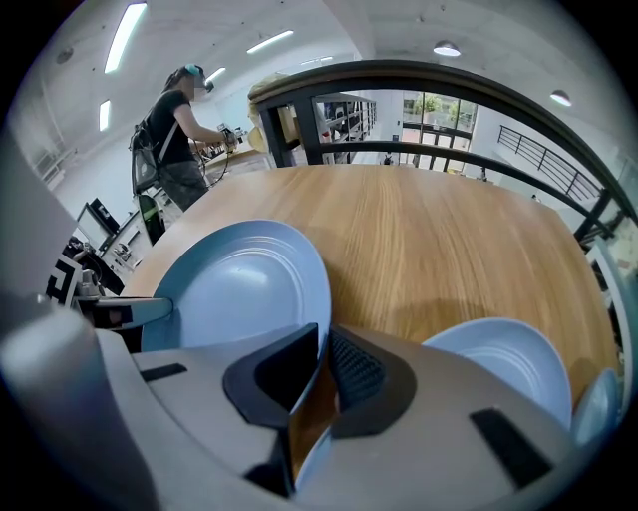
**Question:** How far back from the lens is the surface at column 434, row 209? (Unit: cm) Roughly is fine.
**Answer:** Roughly 21 cm.

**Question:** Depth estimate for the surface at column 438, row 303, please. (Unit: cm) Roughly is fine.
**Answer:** Approximately 12 cm.

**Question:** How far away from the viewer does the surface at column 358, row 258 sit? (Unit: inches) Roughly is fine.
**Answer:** It's about 7 in away.

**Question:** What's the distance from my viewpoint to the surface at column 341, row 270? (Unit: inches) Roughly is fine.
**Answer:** I'd estimate 7 in.

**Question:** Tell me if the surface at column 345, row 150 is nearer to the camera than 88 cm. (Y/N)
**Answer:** Y

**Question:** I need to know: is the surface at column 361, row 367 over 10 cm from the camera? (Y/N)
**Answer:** N

